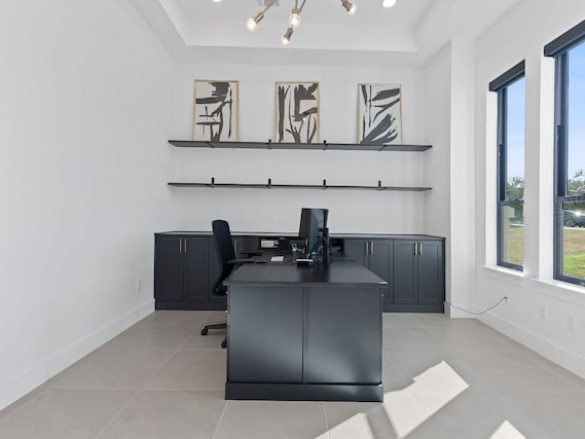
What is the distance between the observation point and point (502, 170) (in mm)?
4091

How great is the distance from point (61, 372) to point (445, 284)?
4206mm

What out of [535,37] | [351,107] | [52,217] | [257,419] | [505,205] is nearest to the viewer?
[257,419]

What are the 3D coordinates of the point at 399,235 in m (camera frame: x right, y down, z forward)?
(1.53, 0.24, 5.14)

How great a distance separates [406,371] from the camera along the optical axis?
286 cm

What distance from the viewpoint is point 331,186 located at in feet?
16.5

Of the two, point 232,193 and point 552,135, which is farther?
point 232,193

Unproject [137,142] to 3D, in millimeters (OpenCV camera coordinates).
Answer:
(-1767, -879, 4200)

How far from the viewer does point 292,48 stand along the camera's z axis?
4.76 metres

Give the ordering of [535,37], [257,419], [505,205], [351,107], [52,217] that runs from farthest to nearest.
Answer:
[351,107] > [505,205] > [535,37] > [52,217] > [257,419]

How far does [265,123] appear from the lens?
5.35 m

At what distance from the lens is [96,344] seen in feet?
11.1

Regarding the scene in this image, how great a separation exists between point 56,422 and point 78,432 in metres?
0.22

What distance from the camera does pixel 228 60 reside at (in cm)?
519

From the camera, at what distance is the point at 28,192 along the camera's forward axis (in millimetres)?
2540

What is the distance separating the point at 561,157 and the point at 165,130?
4598 mm

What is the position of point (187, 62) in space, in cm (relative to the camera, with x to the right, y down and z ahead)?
(-152, -229, 533)

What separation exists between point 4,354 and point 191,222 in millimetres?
3125

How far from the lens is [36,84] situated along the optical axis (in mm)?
2638

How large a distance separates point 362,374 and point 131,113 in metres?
3.54

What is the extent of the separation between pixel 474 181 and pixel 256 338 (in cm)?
343

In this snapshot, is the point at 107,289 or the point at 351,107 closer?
the point at 107,289

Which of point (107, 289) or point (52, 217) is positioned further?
point (107, 289)
